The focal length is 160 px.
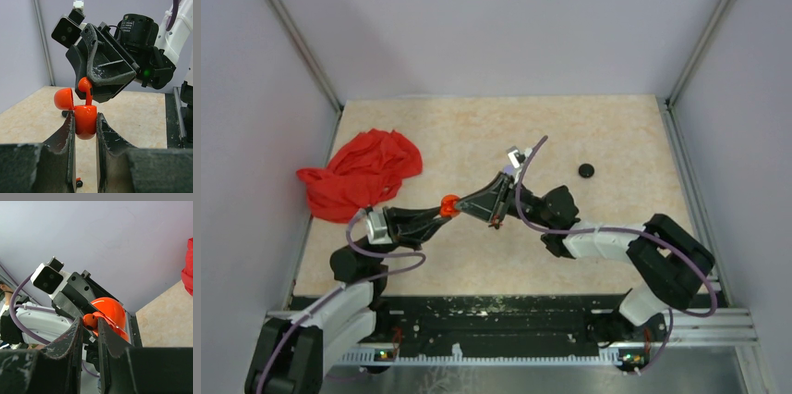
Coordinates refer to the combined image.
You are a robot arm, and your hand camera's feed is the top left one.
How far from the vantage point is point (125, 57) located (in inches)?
8.75

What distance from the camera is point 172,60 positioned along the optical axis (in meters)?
0.325

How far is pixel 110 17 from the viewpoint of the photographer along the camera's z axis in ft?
2.498

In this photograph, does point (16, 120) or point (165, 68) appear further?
point (16, 120)

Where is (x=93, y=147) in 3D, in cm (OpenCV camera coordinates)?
(-0.8, 15.5, 47.6)

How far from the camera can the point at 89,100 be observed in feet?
0.493

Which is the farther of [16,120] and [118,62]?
[16,120]

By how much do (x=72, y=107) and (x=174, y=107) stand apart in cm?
64.0

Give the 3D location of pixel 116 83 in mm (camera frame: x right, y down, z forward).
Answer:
(22, -14, 181)

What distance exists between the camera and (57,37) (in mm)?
265

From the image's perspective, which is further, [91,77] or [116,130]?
[116,130]

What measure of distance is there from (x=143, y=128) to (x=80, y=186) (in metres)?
0.283

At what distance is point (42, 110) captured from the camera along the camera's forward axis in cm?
71.5

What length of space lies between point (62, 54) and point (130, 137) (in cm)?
65.7

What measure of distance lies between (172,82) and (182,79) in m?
0.046

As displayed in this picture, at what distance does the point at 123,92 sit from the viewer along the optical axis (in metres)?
0.812

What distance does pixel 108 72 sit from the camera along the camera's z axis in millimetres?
185
